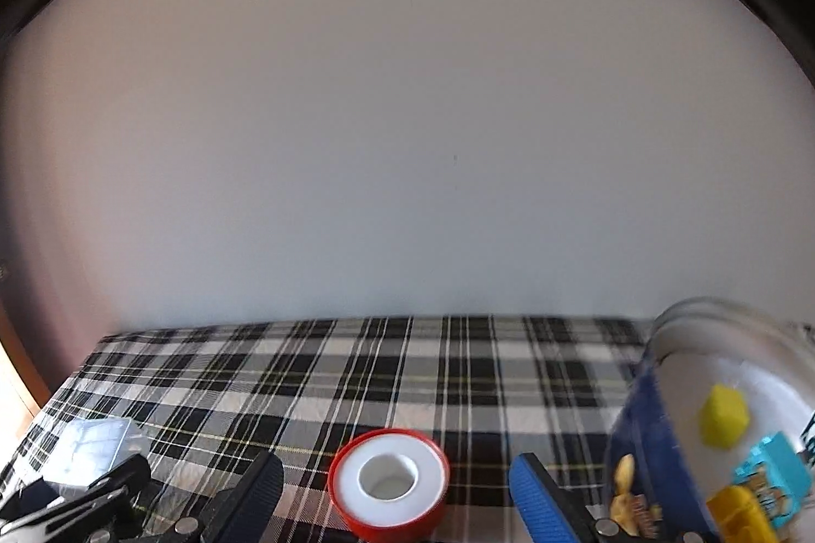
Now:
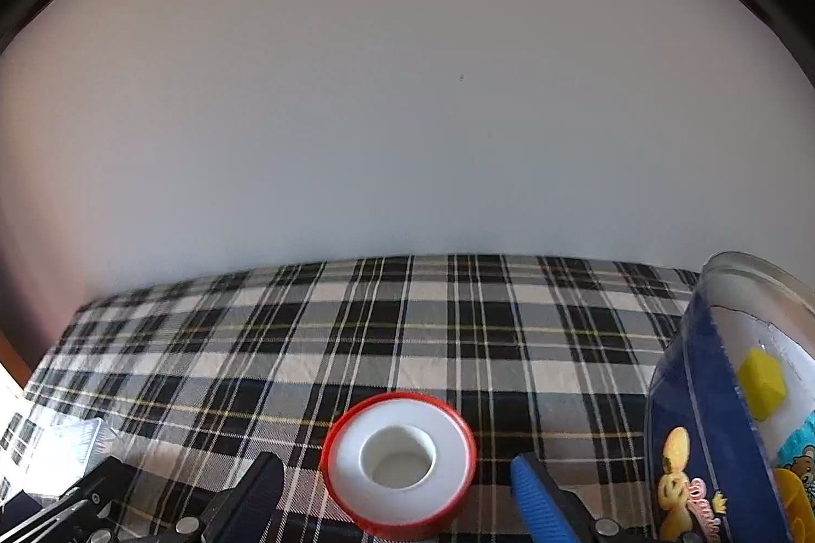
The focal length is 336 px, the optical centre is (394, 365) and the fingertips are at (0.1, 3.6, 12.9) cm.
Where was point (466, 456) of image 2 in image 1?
[442, 476]
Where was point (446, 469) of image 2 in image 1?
[425, 486]
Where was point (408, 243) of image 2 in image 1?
[408, 305]
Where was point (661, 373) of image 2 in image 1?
[621, 413]
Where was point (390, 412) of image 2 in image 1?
[385, 443]
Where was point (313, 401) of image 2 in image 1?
[322, 436]
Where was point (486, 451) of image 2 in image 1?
[462, 478]
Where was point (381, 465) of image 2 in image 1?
[375, 485]
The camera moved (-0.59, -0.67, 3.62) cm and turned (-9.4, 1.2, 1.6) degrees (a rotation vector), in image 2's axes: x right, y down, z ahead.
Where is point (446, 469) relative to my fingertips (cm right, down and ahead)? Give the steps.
In image 1: (425, 486)
Lens distortion: small
Without the rotation = (425, 486) rotated by (9.4, -1.2, -1.6) degrees = (419, 426)
Shift in y = 426 - 469 = -43 px
Pixels from centre = 426 - 365 = 61 px
Depth = (focal length · move down - pixels from centre · move ahead) / shift = (336 · (-0.67) - 61 · 3.62) / (-43) = (-225.12 - 220.82) / (-43) = -445.94 / (-43) = 10.4 cm
Right of the camera ≈ 1.7 cm
Down from the camera ≈ 3.4 cm
Offset = (right, down, depth) - fingertips = (1.7, 3.4, 10.4) - (0.1, 3.6, 12.9) = (1.6, -0.2, -2.5) cm
Is that point where the fingertips would close? yes
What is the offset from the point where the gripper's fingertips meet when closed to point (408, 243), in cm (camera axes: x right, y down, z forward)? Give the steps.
In image 1: (408, 305)
Lens distortion: small
Without the rotation = (408, 305) rotated by (9.4, -1.2, -1.6) degrees = (399, 246)
Shift in x = 399 - 408 = -9 px, too small to triangulate
Estimated depth ≈ 24.4 cm
Right of the camera ≈ 1.1 cm
Down from the camera ≈ -9.4 cm
Offset = (right, down, depth) - fingertips = (1.1, -9.4, 24.4) - (0.1, 3.6, 12.9) = (1.0, -13.0, 11.5) cm
Is that point where the fingertips would close? no
